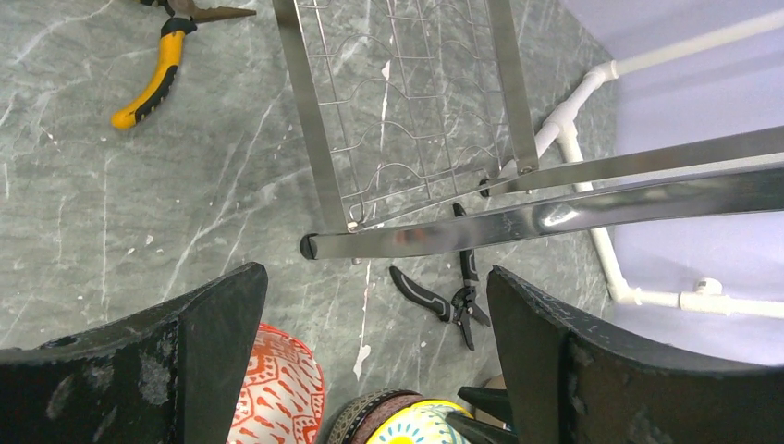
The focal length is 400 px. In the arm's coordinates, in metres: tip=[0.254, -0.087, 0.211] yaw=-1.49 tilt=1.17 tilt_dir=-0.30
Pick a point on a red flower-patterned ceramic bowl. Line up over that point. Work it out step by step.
Red flower-patterned ceramic bowl: at (278, 412)
Where the gripper would land: (209, 273)
Offset right in the picture: about 0.034 m
Offset up in the picture: about -0.092 m
Picture right, in the arm's axes = (cos(yaw), sin(yaw)) = (cos(-1.49), sin(-1.49)) = (0.081, -0.997)
Picture up, in the arm's axes = (-sin(yaw), cos(yaw)) = (0.997, 0.081)
Move = offset right * picture right + offset up * picture up = 0.034 * (0.081, -0.997) + (-0.092) * (0.997, 0.081) = (-0.089, -0.041) m
New position = tip + move = (0.254, -0.087) + (-0.089, -0.041) = (0.165, -0.128) m
Distance to move = sqrt((-0.089)^2 + (-0.041)^2) = 0.098 m
Lined up before the move (within 0.02 m)? 0.098 >= 0.02, so no
